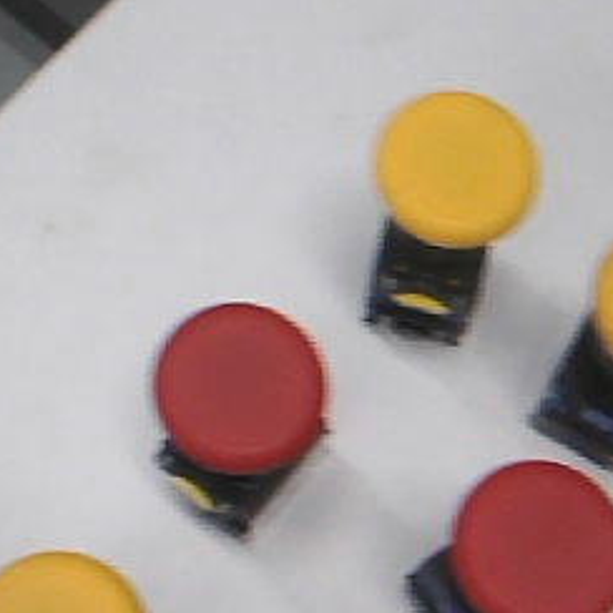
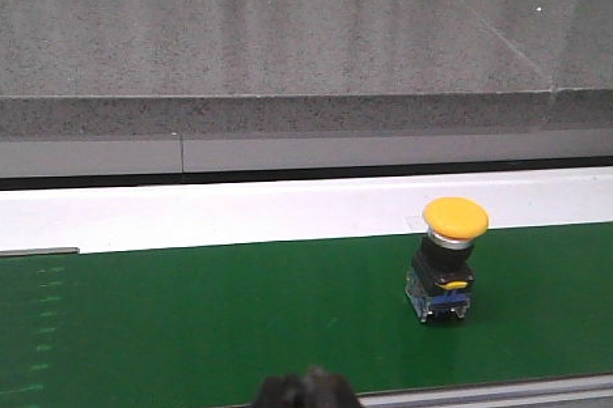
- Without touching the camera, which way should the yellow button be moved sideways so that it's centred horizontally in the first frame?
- left
